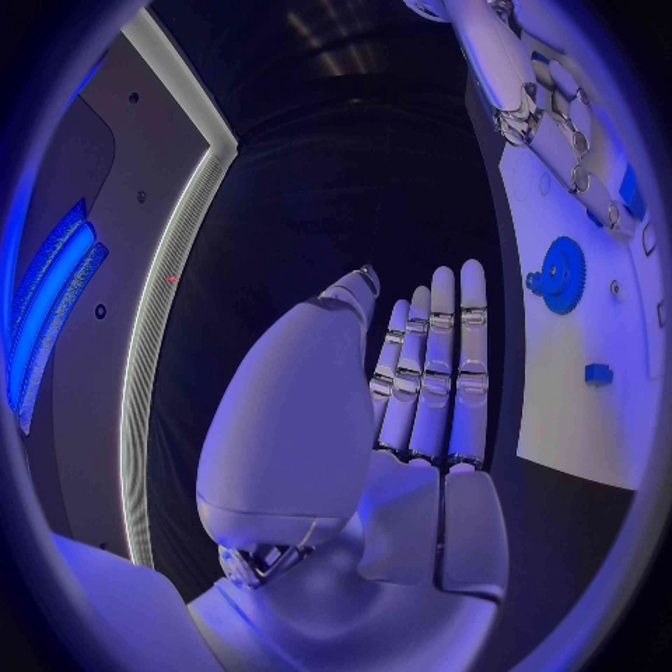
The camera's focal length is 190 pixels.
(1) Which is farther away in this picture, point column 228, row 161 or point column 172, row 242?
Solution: point column 228, row 161
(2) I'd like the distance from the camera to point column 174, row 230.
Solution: 102.1 centimetres
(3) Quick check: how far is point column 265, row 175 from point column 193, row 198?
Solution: 65.5 centimetres
